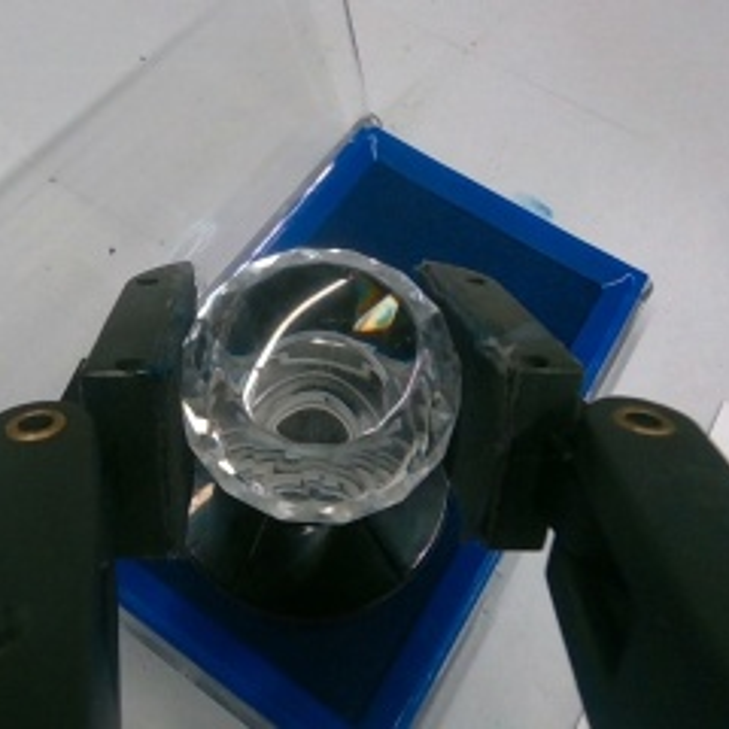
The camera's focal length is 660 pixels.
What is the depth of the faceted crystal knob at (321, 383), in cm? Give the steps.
Real span: about 4.0 cm
Edge pixels: (321, 250), (321, 520)
Span in pixels = 520 - 250 = 270 px
Distance from the camera = focal length * real span / span in pixels = 660 * 4.0 / 270 = 9.8 cm
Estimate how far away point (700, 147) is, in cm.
20.2
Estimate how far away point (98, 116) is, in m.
0.20
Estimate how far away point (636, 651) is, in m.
0.06
